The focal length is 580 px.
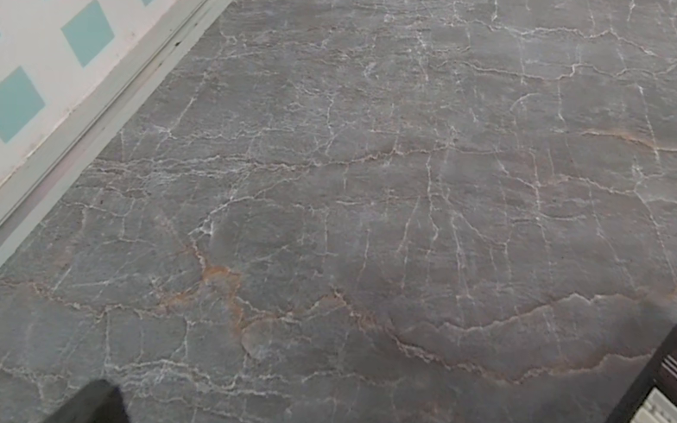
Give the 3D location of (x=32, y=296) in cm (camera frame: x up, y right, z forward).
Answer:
(-2.7, -11.7, 25.4)

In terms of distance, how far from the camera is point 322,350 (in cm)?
22.3

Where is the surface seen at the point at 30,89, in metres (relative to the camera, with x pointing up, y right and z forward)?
(0.068, -0.171, 0.344)

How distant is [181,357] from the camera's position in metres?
0.230

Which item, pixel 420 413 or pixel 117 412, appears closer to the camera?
pixel 117 412

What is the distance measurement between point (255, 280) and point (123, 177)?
8.5 cm

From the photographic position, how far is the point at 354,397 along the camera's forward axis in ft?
0.696

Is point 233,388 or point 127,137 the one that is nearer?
point 233,388

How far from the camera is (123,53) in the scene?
39.3 centimetres

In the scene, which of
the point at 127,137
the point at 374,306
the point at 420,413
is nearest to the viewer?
the point at 420,413

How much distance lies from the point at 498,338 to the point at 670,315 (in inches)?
2.49

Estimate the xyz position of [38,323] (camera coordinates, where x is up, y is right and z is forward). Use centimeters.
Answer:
(-3.6, -11.1, 24.7)

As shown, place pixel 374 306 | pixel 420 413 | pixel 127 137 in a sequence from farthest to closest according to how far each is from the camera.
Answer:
pixel 127 137 > pixel 374 306 > pixel 420 413

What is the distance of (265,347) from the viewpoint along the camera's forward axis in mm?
227

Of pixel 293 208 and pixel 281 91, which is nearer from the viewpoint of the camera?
pixel 293 208

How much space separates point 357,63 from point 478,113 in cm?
7.1

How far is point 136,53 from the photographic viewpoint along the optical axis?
0.381 metres

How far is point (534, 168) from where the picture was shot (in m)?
0.248

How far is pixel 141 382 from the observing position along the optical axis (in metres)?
0.228

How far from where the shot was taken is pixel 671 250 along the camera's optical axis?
0.219 meters

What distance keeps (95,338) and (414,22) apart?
0.671 ft

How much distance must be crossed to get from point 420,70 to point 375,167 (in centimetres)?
6.2

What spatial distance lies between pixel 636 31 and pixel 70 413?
0.975 ft
